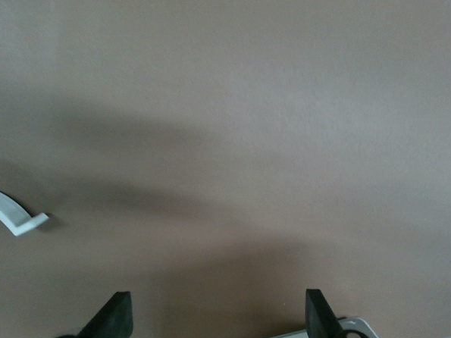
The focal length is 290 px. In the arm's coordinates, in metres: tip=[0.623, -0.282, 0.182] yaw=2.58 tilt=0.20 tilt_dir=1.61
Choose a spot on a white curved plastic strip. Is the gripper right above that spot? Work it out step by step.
White curved plastic strip: pixel (7, 211)
Going straight down, the gripper lands at: (211, 199)
Error right in the picture ~ -0.212 m
Error up in the picture ~ 0.004 m
Picture right, in the arm's axes = (cos(yaw), sin(yaw)) = (cos(2.58), sin(2.58)) = (-0.846, 0.533)
Picture up, in the arm's axes = (-sin(yaw), cos(yaw)) = (-0.533, -0.846)
Move = error right * picture right + error up * picture up = -0.212 * (-0.846, 0.533) + 0.004 * (-0.533, -0.846) = (0.177, -0.116) m
New position = tip + move = (0.623, -0.282) + (0.177, -0.116) = (0.800, -0.398) m
Length of the move = sqrt(0.177**2 + (-0.116)**2) = 0.212 m
Lined up (within 0.02 m)? 0.212 >= 0.02, so no
